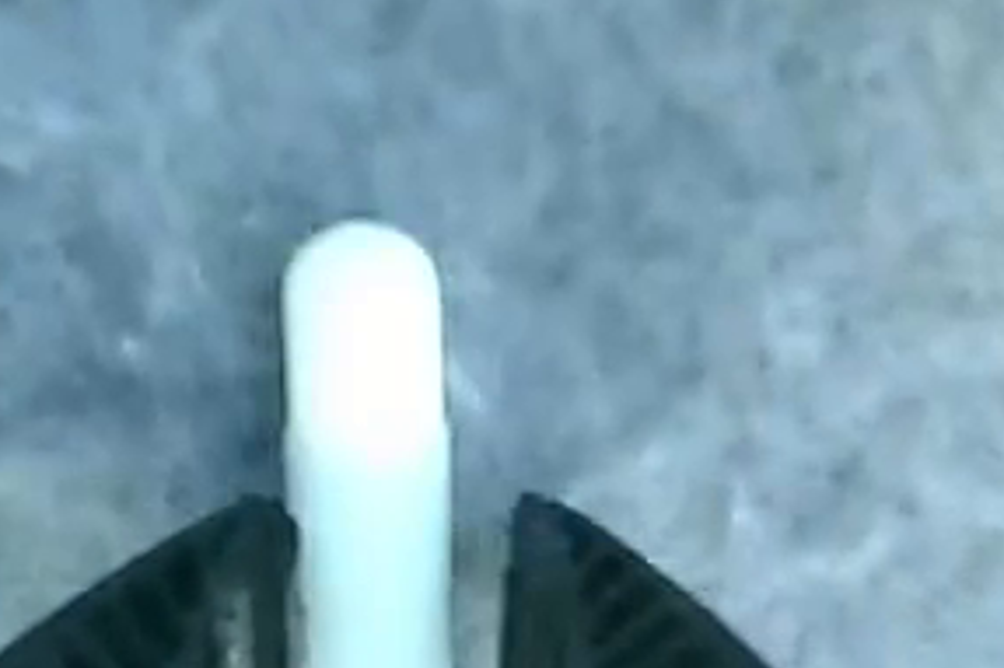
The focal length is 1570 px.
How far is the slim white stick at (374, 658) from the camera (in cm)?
11.5
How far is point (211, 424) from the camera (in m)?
0.121
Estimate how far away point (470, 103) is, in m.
0.113
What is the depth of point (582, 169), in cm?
11.4
